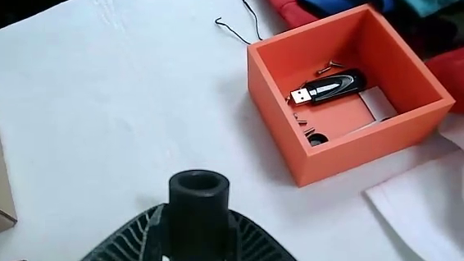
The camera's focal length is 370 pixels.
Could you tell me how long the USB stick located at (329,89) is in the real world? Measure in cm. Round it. 6 centimetres
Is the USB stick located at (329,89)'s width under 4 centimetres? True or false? true
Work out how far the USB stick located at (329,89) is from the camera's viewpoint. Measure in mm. 291 millimetres
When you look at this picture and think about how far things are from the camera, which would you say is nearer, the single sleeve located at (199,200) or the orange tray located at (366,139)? the single sleeve
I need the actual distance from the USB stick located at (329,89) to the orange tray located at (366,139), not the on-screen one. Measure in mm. 71 millimetres
